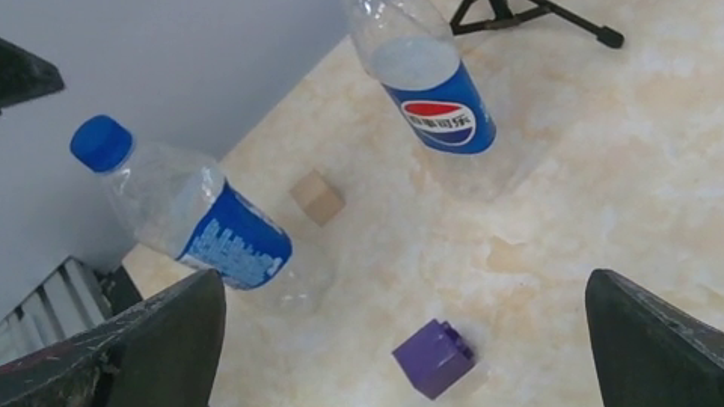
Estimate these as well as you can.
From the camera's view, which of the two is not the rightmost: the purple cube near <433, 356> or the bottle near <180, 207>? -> The bottle.
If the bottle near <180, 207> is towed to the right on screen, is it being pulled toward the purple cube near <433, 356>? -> Yes.
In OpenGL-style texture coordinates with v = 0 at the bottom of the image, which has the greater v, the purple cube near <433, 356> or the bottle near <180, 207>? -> The bottle.
